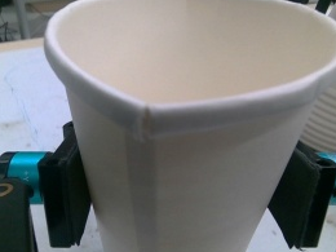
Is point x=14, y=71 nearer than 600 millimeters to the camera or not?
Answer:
yes
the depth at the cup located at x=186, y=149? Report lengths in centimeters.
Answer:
5.1 centimeters
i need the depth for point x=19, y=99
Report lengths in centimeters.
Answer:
22.7 centimeters
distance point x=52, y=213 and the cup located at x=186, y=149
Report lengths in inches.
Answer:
2.0 inches
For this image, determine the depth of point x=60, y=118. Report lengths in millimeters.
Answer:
214 millimeters
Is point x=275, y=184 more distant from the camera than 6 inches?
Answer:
no
